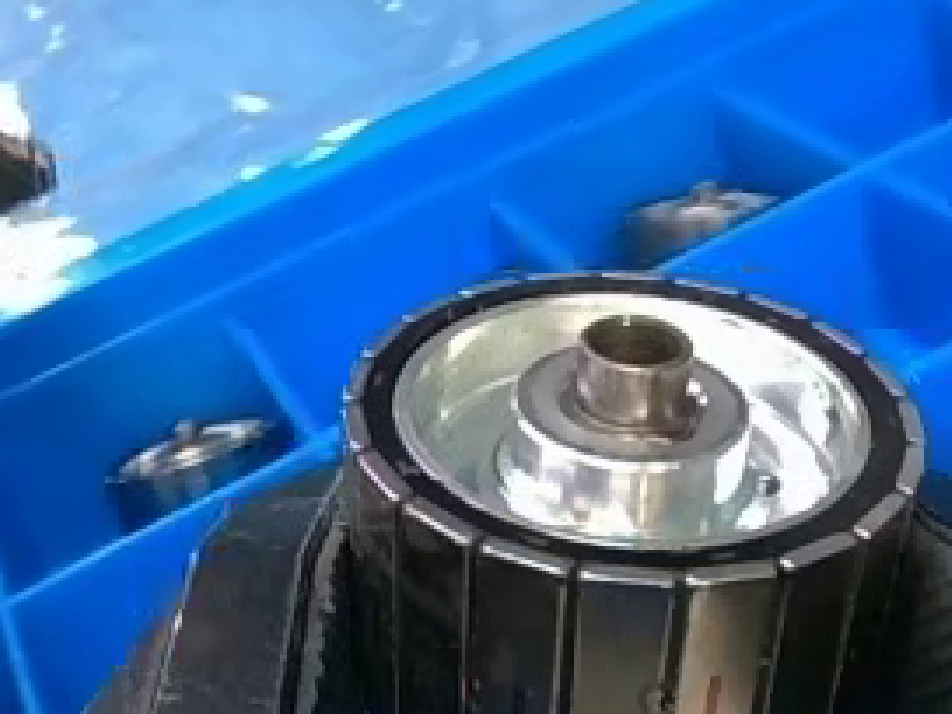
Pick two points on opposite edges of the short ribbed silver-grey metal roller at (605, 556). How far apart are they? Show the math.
True size ≈ 3.2 cm
Opposite edges: (351, 556), (897, 556)
Size in the image = 897 - 351 = 546 px
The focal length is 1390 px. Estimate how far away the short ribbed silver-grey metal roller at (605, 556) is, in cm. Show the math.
Distance = focal length · true size / size in the image = 1390 · 3.2 / 546 = 8.1 cm
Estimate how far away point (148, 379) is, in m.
0.257
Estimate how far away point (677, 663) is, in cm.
7.6
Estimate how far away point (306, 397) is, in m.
0.269
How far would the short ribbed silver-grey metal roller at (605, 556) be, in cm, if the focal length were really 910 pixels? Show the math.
Distance = focal length · true size / size in the image = 910 · 3.2 / 546 = 5.3 cm
